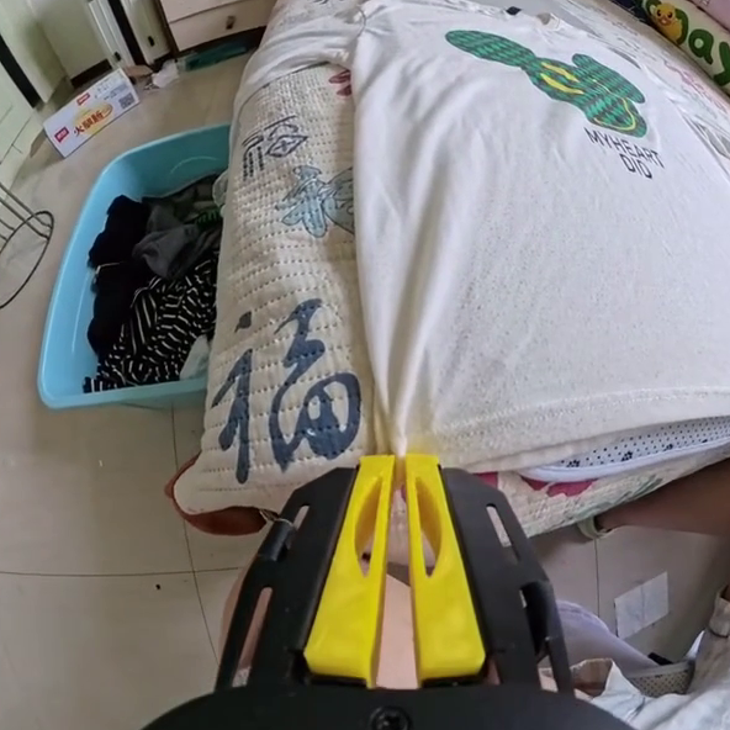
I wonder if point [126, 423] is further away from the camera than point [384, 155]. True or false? True.
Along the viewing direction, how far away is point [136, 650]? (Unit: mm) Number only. 692
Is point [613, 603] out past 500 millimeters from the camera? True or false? True.
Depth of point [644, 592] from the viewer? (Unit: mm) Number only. 795
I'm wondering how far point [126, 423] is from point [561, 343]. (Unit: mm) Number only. 1126
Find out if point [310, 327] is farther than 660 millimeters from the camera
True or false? False.
